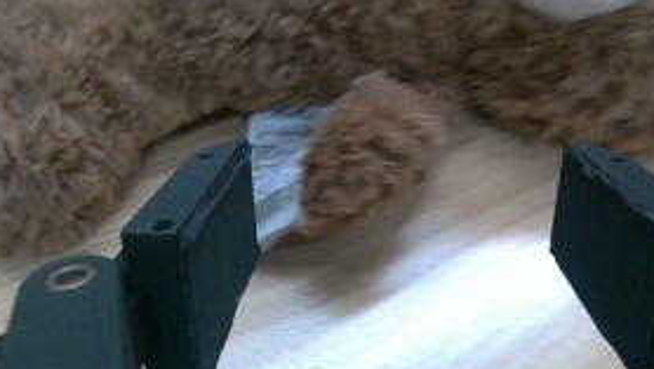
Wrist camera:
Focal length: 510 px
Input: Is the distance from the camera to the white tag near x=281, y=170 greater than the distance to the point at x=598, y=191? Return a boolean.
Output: True
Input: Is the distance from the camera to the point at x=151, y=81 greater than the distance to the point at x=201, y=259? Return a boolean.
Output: True
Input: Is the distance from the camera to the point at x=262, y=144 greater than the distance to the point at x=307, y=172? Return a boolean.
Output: True
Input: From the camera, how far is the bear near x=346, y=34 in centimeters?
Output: About 18.5cm.
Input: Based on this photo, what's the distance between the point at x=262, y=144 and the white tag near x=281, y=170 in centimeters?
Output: About 2.0cm.
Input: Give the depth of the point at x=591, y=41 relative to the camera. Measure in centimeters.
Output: About 16.9cm.
